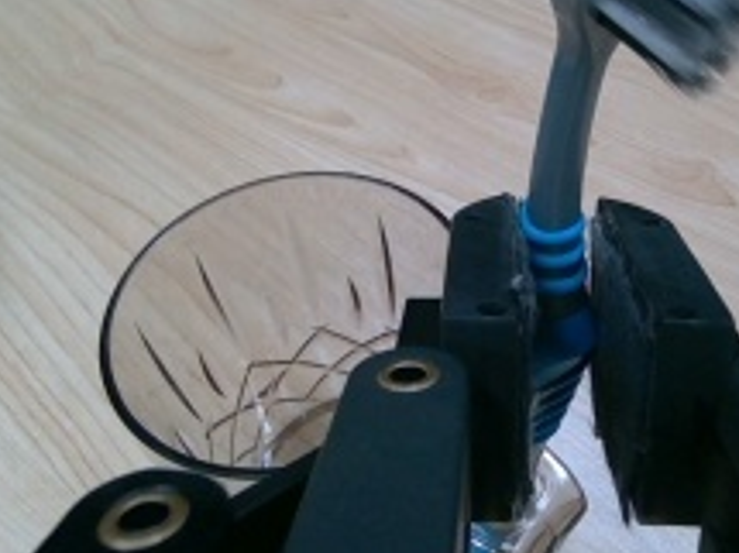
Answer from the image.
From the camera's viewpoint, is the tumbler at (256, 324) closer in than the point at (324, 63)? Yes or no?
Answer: Yes
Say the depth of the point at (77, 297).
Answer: About 0.304 m
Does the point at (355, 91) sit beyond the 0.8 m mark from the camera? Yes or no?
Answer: No
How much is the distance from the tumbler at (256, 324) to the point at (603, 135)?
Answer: About 0.192 m
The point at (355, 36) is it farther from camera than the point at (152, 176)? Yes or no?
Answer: Yes
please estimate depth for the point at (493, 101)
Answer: About 0.350 m
